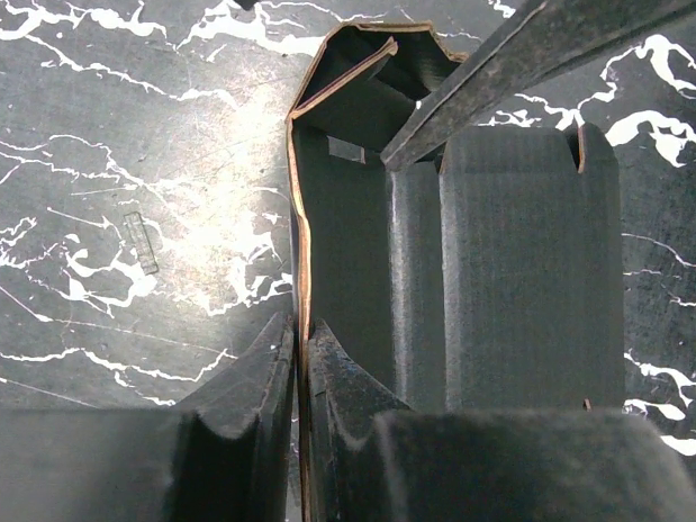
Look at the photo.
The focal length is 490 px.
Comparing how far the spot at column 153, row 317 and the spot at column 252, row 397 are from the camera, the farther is the spot at column 153, row 317.
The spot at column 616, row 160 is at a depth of twenty-six centimetres.
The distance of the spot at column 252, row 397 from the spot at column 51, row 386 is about eighteen centimetres.
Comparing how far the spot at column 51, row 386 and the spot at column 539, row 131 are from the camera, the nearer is the spot at column 51, row 386.
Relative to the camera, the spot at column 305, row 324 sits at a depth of twelve centimetres.
